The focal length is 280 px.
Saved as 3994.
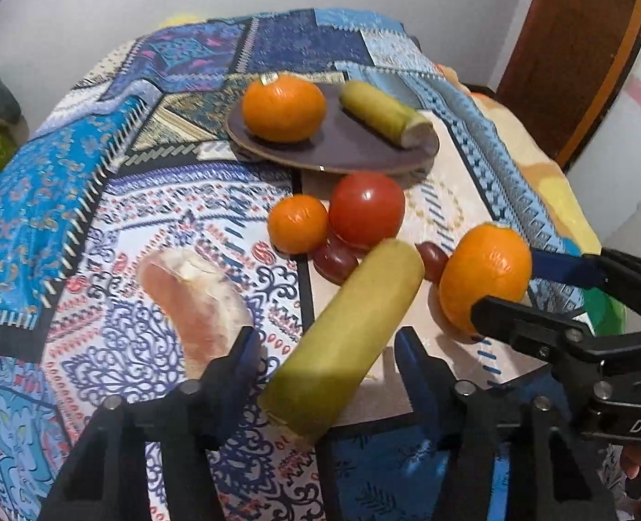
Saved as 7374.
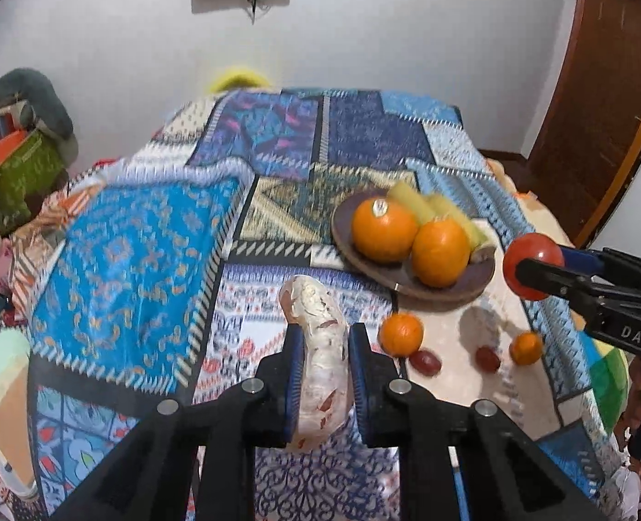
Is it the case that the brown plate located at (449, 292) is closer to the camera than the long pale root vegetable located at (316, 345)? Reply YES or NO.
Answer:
NO
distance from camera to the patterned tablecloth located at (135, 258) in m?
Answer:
approximately 0.234m
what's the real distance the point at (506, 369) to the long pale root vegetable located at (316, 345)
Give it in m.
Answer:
approximately 0.210m
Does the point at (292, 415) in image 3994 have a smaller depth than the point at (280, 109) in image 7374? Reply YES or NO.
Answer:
YES
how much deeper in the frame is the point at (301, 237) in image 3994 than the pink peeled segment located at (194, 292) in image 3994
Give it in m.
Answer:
approximately 0.023m
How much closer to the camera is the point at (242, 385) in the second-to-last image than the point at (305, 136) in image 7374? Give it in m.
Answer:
0.363m
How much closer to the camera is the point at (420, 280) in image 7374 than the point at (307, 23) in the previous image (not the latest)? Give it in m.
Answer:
0.131m
